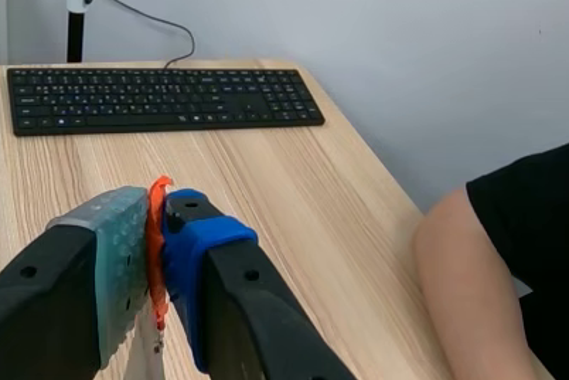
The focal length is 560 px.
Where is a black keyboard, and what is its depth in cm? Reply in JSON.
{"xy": [53, 101], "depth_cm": 67.2}
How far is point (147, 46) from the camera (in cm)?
96.9
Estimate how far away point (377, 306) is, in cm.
56.7
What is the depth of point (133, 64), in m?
0.764
